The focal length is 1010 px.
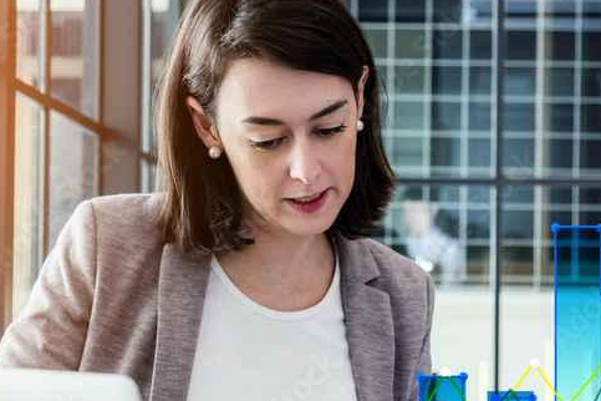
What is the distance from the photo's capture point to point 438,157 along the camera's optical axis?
398 cm

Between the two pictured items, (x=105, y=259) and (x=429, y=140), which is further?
(x=429, y=140)

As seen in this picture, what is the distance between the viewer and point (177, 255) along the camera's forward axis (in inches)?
62.5

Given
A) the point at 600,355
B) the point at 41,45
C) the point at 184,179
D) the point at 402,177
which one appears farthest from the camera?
the point at 402,177

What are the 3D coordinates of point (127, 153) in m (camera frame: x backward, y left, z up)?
(-3.19, 0.54, 0.14)

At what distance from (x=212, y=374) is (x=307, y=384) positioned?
15 cm

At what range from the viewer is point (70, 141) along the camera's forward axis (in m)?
2.70

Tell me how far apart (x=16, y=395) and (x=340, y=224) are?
99 cm

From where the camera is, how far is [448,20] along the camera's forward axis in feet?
13.6

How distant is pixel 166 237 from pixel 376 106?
1.42 ft

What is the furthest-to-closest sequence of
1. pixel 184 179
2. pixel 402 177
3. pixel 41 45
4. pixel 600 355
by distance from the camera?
pixel 402 177 > pixel 41 45 > pixel 184 179 > pixel 600 355

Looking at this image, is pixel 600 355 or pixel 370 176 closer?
pixel 600 355

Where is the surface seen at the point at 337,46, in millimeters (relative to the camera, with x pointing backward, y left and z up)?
(-1496, -55, 225)

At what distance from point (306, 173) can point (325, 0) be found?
0.94 feet

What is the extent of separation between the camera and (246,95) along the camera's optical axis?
4.85ft

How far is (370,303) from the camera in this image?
65.7 inches

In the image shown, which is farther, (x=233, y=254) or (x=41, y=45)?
(x=41, y=45)

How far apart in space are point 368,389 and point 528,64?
2796 mm

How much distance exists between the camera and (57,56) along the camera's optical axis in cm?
255

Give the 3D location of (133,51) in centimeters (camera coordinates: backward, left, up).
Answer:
(-319, 52, 46)

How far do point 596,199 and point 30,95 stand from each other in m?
2.48

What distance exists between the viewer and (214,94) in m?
1.55

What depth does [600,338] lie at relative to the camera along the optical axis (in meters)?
1.33
